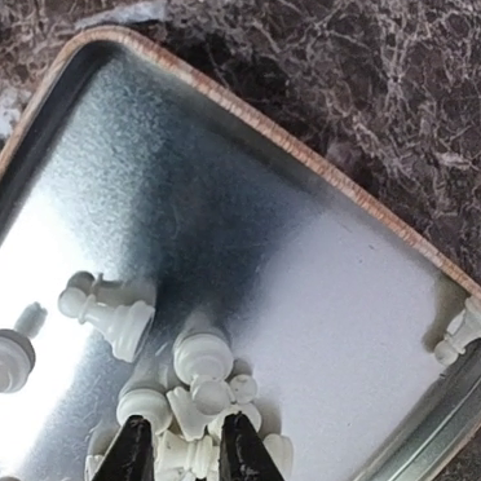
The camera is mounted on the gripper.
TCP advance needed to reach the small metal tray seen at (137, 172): 4.0 cm
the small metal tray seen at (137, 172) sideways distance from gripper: Left 1.2 cm
